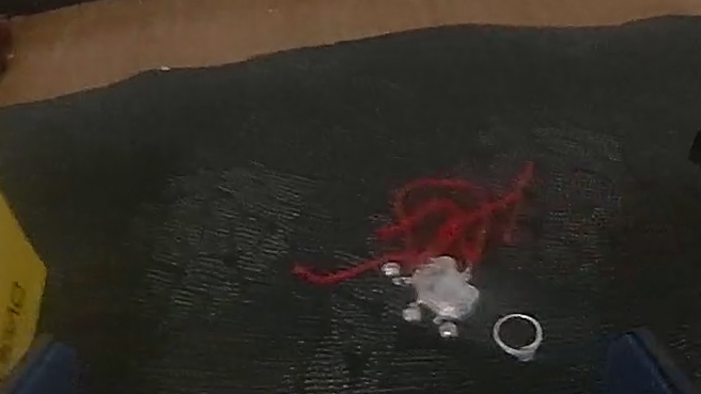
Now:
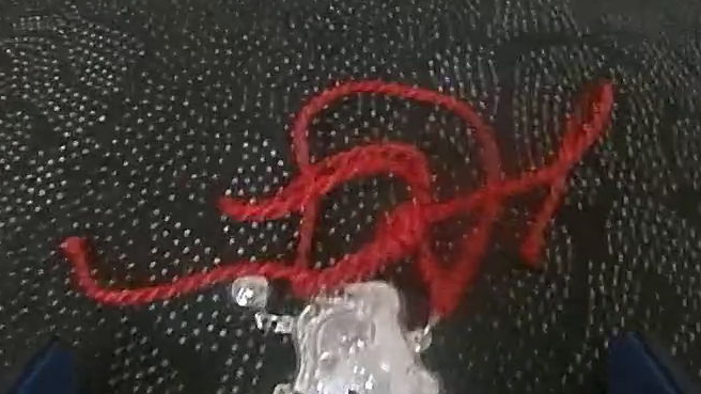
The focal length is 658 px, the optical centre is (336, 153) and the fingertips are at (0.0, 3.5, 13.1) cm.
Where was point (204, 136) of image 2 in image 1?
[354, 215]
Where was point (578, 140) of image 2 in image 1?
[526, 189]
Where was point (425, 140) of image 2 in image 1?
[456, 196]
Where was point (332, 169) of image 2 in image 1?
[416, 212]
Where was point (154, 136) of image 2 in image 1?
[329, 220]
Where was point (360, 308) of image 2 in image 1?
[439, 266]
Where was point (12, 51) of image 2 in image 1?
[228, 189]
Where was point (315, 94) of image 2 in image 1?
[401, 189]
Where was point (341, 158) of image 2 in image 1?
[419, 207]
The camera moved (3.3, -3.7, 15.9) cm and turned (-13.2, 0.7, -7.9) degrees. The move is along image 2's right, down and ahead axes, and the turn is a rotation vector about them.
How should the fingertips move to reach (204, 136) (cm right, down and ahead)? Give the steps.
Same point in image 1: (354, 215)
Lens distortion: small
Corrected for the turn = (354, 215) rotated by (13.2, -0.7, 7.9) degrees = (348, 64)
Parallax in x = 348 - 204 = 144 px
Pixels from centre = 348 - 336 = 12 px
Depth = (focal length * move right - pixels from centre * move ahead) / parallax = (658 * 3.3 - 12 * 15.9) / 144 = (2171.4 - 190.8) / 144 = 1980.6 / 144 = 13.8 cm
Right of the camera = (x - centre x) * depth / focal length = (204 - 336) * 13.8 / 658 = -2.8 cm
Down from the camera = (y - centre y) * depth / focal length = (136 - 153) * 13.8 / 658 = -0.4 cm
From the fingertips = (right, down, depth) - fingertips = (-2.8, -0.4, 13.8) - (0.0, 3.5, 13.1) = (-2.8, -3.9, 0.7) cm
Is that point where the fingertips would close? no
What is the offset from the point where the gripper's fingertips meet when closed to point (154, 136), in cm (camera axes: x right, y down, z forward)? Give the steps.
Same point in image 1: (329, 220)
Lens distortion: small
Corrected for the turn = (329, 220) rotated by (13.2, -0.7, 7.9) degrees = (322, 66)
Parallax in x = 322 - 154 = 168 px
Pixels from centre = 322 - 336 = -14 px
Depth = (focal length * move right - pixels from centre * move ahead) / parallax = (658 * 3.3 - (-14) * 15.9) / 168 = (2171.4 - (-222.6)) / 168 = 2394 / 168 = 14.2 cm
Right of the camera ~ -4.1 cm
Down from the camera ~ -0.4 cm
From the fingertips = (right, down, depth) - fingertips = (-4.1, -0.4, 14.2) - (0.0, 3.5, 13.1) = (-4.1, -3.9, 1.1) cm
Is that point where the fingertips would close? no
